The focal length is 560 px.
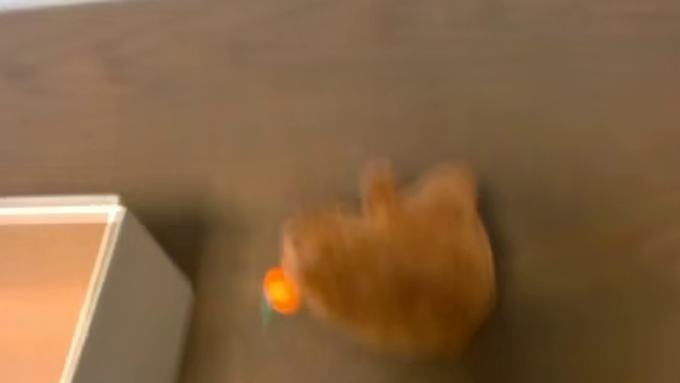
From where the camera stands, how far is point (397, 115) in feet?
1.40

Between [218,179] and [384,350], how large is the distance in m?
0.18

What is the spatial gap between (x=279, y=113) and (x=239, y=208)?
0.09 meters

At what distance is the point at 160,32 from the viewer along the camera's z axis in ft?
1.70

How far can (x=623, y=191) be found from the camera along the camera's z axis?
0.36 metres

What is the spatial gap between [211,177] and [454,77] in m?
0.20

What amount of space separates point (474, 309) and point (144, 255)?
17.4 cm

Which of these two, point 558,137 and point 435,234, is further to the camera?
point 558,137

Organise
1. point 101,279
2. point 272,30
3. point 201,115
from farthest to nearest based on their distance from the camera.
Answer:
point 272,30 → point 201,115 → point 101,279

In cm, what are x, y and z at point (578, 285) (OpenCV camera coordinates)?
(14.6, 5.7, 32.7)

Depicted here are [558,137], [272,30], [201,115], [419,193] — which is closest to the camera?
[419,193]

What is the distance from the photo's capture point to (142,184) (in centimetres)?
42.2

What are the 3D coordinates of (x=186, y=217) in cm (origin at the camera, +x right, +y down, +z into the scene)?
(-10.5, 1.9, 40.0)

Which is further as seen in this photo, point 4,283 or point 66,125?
point 66,125

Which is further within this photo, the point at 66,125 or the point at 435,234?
the point at 66,125

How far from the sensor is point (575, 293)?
32.5 cm

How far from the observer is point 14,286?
365 mm

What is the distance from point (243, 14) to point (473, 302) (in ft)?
1.16

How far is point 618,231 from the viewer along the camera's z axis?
344 millimetres

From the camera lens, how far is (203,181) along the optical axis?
0.42m

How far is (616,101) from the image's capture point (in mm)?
405

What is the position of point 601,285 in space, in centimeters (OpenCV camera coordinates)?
(15.9, 5.7, 32.5)

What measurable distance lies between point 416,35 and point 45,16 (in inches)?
13.57
